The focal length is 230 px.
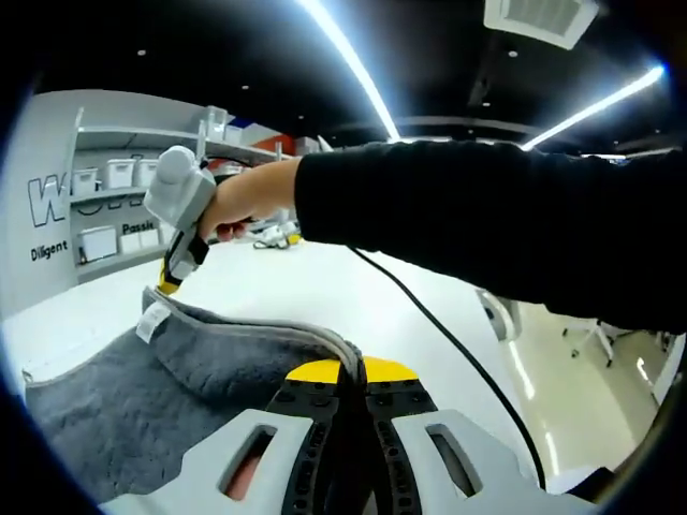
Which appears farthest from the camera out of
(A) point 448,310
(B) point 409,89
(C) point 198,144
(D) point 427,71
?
(B) point 409,89

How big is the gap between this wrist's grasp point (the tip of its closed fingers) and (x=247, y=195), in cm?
16.9

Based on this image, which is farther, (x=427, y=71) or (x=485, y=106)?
(x=485, y=106)

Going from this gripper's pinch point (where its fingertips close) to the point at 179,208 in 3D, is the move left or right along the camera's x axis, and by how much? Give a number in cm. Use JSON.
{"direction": "left", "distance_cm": 16.3}

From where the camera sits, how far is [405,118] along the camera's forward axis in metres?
4.007

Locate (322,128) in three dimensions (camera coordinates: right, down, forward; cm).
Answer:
(-53.8, -279.3, 435.7)

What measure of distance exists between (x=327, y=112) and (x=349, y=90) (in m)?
0.807

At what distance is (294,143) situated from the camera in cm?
449.6

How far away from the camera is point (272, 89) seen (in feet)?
8.182

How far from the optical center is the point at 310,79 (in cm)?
245.3

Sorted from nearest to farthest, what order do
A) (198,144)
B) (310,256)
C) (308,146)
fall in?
(310,256) < (198,144) < (308,146)

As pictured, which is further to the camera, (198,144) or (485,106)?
(485,106)

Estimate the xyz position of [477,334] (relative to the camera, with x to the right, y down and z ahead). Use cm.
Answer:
(16.7, 9.9, 24.7)

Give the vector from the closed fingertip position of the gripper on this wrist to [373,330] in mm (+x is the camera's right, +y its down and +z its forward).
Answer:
(36, 45, 158)

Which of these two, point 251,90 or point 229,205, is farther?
point 251,90

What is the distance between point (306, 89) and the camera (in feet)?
8.877

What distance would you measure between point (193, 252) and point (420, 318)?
304 millimetres

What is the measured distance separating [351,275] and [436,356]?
1.072 ft

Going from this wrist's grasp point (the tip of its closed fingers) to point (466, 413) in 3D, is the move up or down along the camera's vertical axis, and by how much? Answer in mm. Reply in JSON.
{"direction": "down", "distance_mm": 76}

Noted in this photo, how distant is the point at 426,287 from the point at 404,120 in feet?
15.975

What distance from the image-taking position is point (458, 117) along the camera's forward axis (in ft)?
11.920

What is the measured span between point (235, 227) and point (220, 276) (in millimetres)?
355

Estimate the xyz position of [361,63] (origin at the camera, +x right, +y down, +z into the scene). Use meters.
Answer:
(0.155, -2.171, 1.869)

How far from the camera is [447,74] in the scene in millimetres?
2228

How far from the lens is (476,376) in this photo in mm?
175

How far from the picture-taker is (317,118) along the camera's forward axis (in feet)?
12.579

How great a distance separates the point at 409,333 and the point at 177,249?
30.1cm
